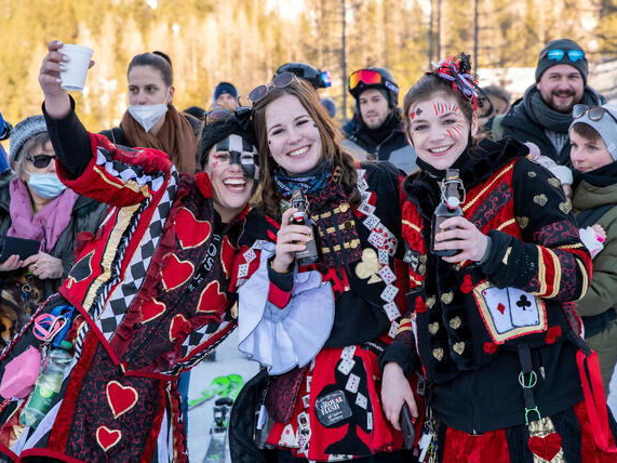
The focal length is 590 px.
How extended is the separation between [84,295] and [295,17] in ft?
154

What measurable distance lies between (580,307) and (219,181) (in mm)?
1755

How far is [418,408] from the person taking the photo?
205 cm

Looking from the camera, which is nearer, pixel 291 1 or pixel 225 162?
pixel 225 162

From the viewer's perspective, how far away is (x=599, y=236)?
2.68 meters

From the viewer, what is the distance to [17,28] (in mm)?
41773

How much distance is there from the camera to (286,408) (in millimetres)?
2050

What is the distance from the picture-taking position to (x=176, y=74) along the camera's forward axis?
41158 mm

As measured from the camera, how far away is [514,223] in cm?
185

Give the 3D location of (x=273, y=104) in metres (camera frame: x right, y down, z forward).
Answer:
(-0.13, -0.48, 2.24)

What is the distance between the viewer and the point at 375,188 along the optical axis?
224 centimetres

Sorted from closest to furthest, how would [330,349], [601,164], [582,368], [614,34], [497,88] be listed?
[582,368], [330,349], [601,164], [497,88], [614,34]

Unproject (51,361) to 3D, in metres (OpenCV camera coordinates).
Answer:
(-0.93, 0.47, 2.13)

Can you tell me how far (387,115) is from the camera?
489 centimetres

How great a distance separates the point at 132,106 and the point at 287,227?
1.97 m

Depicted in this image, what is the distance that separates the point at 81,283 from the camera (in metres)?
2.18

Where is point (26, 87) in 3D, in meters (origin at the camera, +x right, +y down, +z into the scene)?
(-16.47, -8.43, 34.58)

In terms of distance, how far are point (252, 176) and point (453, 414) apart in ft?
3.73

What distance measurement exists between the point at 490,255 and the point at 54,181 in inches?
83.7

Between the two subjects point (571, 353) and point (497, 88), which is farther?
point (497, 88)

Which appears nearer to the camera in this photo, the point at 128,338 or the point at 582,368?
the point at 582,368

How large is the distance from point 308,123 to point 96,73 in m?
36.3

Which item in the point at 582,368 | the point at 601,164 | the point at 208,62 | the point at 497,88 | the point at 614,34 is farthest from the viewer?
the point at 208,62
